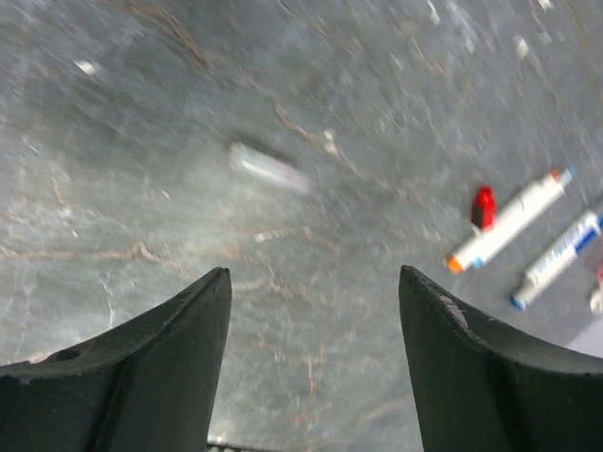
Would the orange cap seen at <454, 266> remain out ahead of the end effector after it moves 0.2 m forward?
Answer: No.
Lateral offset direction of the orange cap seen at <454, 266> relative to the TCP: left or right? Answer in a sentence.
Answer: The orange cap seen at <454, 266> lies to the gripper's right.
